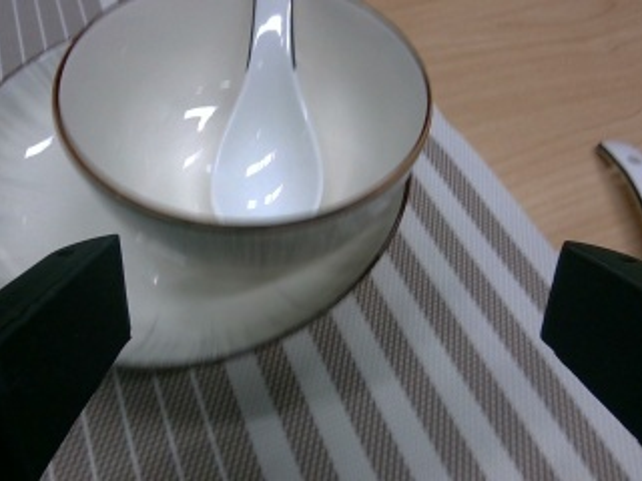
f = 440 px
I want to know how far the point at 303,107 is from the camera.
about 164 mm

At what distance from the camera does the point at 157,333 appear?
about 147 mm

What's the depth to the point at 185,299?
about 165 mm

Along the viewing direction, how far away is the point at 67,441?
about 141 mm

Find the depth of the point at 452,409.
about 159 mm

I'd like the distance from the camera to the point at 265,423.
about 150 mm

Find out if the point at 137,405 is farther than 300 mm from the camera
no

